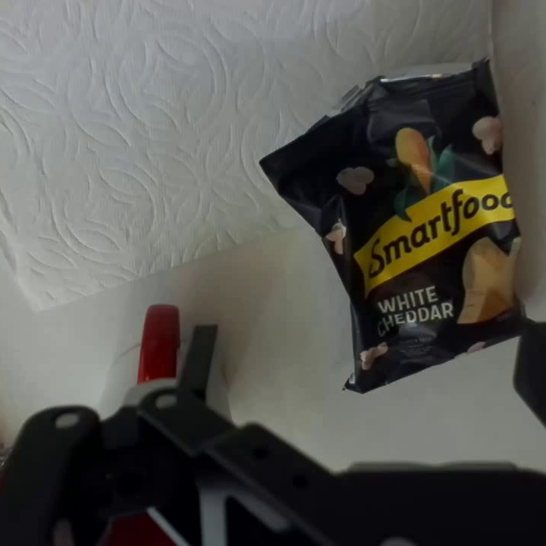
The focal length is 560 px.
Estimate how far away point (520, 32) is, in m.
0.288
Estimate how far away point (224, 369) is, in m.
0.344
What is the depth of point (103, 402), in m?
0.319
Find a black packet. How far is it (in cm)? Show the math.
Location: (388, 177)
Opposite edges: (364, 86), (464, 352)
Size in pixels = sqrt((464 - 364)^2 + (352 - 86)^2) = 284 px
Real size ≈ 14.9 cm
Distance = focal length * real size / size in pixels = 560 * 14.9 / 284 = 29.4 cm
